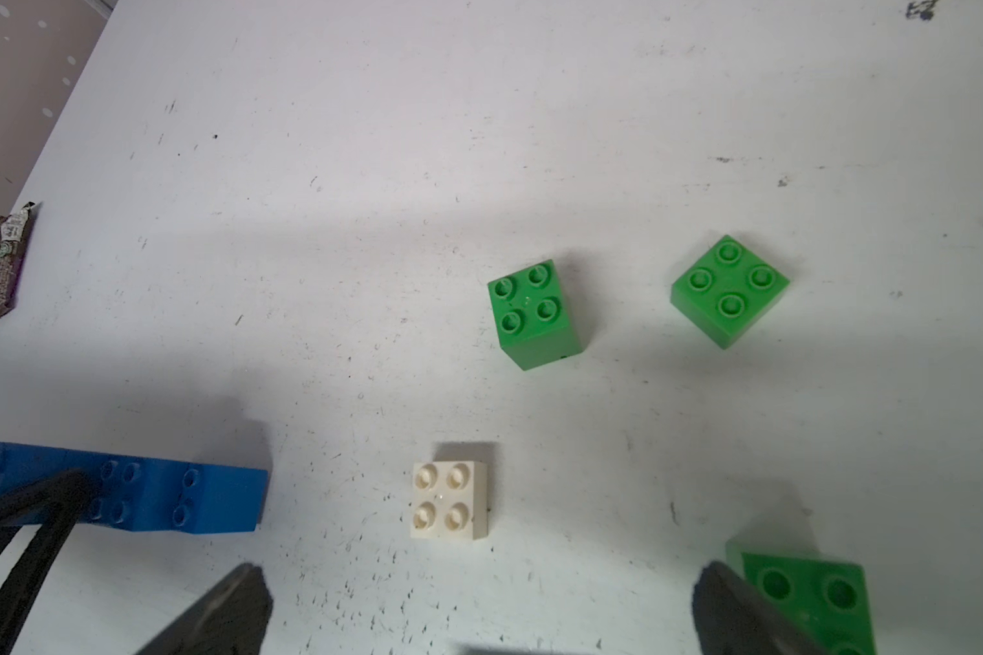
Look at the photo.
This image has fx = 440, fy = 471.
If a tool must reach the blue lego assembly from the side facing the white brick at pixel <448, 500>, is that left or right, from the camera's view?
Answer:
right
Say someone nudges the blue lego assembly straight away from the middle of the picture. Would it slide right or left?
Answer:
left
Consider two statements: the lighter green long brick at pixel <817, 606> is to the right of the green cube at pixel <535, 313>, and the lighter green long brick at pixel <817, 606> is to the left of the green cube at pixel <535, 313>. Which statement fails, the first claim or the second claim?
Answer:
the second claim
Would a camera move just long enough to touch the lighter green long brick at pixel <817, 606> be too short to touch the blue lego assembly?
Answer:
yes
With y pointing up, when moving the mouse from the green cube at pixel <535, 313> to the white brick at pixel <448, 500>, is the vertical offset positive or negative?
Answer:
negative
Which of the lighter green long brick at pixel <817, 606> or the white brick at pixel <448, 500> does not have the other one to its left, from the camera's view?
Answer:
the white brick
